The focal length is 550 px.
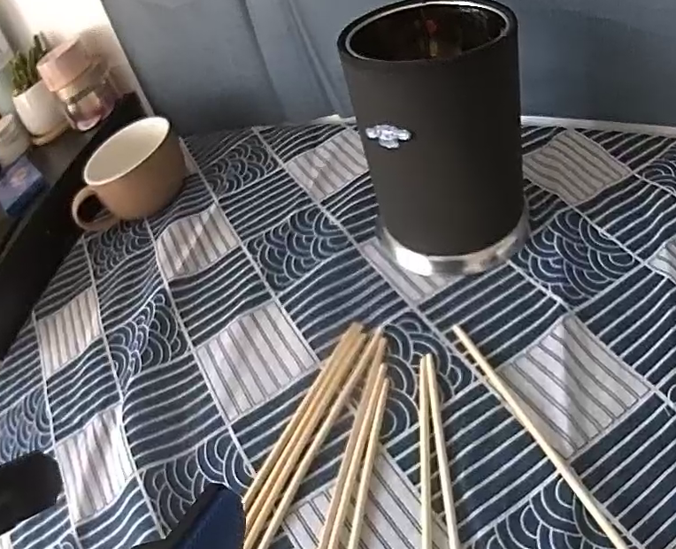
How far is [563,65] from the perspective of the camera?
41.1 cm

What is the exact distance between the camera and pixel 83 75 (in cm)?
54.2

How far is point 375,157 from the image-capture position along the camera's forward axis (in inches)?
13.37

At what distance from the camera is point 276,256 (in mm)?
436

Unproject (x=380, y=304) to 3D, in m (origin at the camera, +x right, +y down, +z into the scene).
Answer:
(0.029, 0.021, 0.377)

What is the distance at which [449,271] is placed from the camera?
377 millimetres

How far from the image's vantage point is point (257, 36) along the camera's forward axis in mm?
491

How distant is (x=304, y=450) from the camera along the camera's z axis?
0.319 metres

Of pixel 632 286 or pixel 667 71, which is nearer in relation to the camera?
pixel 632 286

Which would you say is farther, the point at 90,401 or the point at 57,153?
the point at 57,153

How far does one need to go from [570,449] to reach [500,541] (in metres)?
0.066

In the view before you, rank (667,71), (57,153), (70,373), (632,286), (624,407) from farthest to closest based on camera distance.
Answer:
(57,153) > (70,373) > (667,71) > (632,286) > (624,407)

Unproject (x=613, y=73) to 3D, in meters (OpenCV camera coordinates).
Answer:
(0.222, -0.178, 0.397)

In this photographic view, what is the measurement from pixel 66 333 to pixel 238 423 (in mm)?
222

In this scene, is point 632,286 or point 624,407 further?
point 632,286

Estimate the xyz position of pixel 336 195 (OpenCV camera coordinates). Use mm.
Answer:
(-2, -68, 467)

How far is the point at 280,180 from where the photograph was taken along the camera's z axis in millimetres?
506

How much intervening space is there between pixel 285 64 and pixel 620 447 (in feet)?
1.454

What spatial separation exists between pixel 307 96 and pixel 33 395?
0.381 meters

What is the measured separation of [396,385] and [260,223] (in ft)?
0.681

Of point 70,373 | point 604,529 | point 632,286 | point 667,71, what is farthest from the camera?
point 70,373

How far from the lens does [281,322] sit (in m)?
0.390

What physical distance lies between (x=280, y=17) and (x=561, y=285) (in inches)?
13.63
